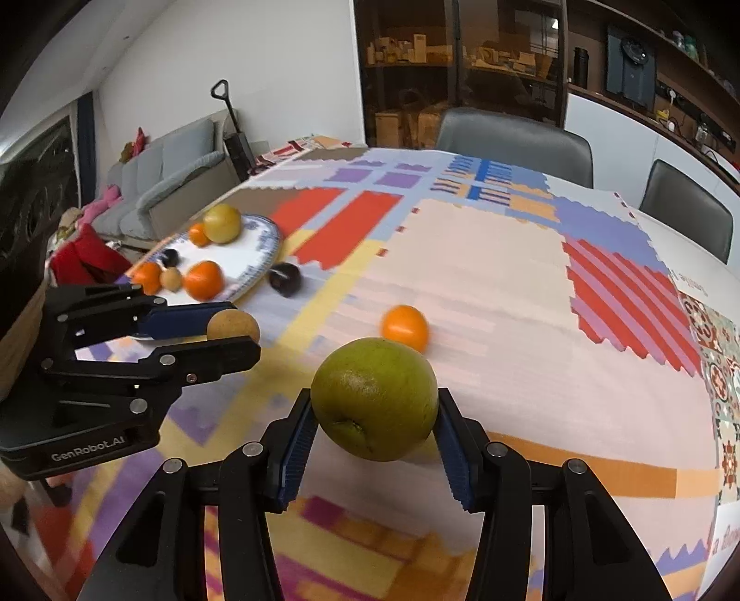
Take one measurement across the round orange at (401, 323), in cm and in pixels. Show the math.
Real size: about 3.2 cm
Edges: (383, 316), (429, 334)
Size in the image = sqrt((429 - 383)^2 + (334 - 316)^2) = 49 px
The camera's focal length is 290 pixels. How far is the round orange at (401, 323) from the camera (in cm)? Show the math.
Distance = focal length * real size / size in the image = 290 * 3.2 / 49 = 18.9 cm
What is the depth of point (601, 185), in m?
0.73
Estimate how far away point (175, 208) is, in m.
1.42
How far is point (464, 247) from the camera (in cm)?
27.4
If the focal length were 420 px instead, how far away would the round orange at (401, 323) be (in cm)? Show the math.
Distance = focal length * real size / size in the image = 420 * 3.2 / 49 = 27.4 cm
